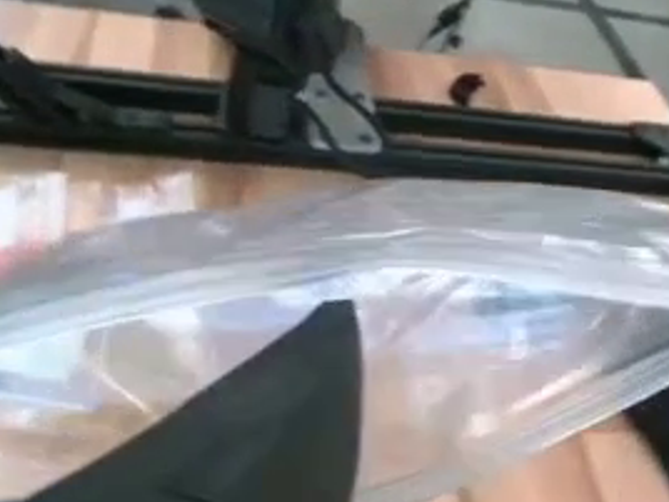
> Tell me how far into the scene the spot at <270, 465> sits, measured from the camera. Report lengths in inches.
2.8
> From the camera's point of view, is the spot at <298, 375> more than 7 inches away?
no
> If I'm looking through this camera, how far away is the spot at <263, 478> (inches)?
2.7
